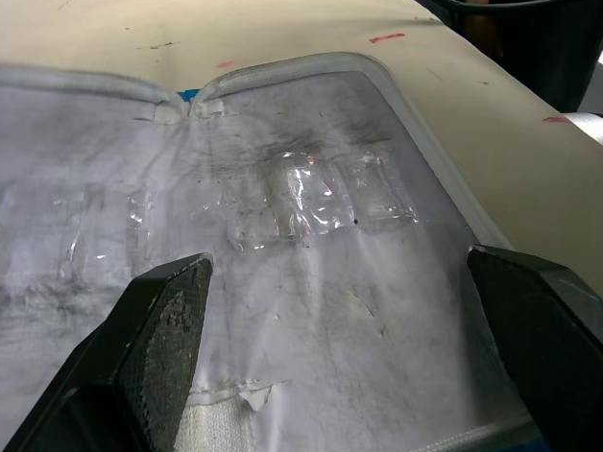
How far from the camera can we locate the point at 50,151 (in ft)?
0.428

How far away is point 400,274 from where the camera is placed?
100 mm

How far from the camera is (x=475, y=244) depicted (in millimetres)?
102

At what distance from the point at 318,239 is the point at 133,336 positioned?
58 mm

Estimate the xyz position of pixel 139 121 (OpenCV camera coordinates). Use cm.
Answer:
(-6.5, -4.2, 15.1)

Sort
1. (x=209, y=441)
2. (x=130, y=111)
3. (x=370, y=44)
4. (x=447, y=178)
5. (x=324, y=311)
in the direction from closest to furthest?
(x=209, y=441)
(x=324, y=311)
(x=447, y=178)
(x=130, y=111)
(x=370, y=44)

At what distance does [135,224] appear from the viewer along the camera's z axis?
0.373 feet

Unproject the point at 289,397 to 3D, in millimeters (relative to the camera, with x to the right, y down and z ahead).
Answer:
(-3, 37, 82)

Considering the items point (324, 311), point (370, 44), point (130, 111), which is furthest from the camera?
point (370, 44)

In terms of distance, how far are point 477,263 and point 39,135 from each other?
15.2 centimetres

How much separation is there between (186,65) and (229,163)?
0.092 m

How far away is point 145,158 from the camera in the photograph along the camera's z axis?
0.446 ft

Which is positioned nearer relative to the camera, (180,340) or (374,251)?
(180,340)

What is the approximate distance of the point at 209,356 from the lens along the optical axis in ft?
0.298

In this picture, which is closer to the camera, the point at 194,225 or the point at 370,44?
the point at 194,225

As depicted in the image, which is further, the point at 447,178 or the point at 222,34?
the point at 222,34

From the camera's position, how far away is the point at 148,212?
0.118m

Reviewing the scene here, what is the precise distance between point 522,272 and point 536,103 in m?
0.114

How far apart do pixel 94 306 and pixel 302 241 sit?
0.056 metres

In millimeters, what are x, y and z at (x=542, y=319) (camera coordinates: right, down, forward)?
(44, 17, 68)

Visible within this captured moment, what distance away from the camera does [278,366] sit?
8.8cm

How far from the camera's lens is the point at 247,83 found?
6.47 inches

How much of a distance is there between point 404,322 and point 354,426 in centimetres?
2.8
